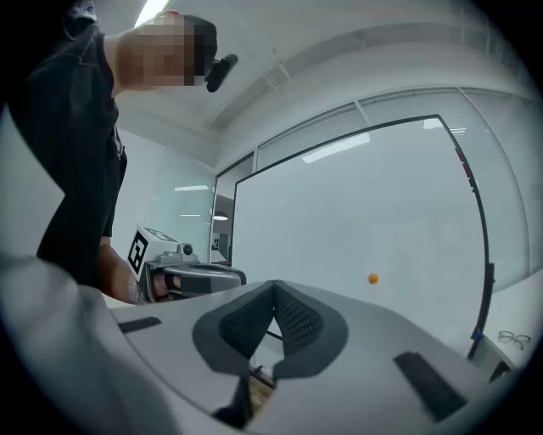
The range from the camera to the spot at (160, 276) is 13.6 cm.
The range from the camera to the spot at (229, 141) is 190.2 cm.
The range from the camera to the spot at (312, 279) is 45.1 cm.
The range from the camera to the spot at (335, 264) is 41.2 cm.
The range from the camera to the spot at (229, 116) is 194.1 cm.
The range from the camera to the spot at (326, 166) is 49.8 cm.
